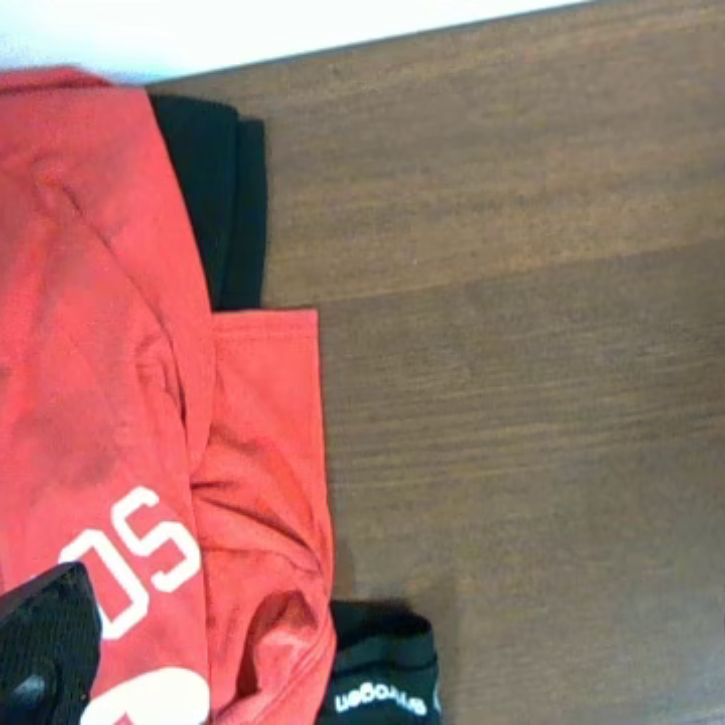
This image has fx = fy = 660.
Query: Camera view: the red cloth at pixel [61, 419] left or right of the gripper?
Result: Left.
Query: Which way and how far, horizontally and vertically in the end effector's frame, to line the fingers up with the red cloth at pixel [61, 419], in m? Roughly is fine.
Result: 0.18 m to the left and 0.10 m down.
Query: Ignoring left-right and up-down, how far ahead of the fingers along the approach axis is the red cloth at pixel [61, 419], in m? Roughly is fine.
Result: Approximately 0.22 m.
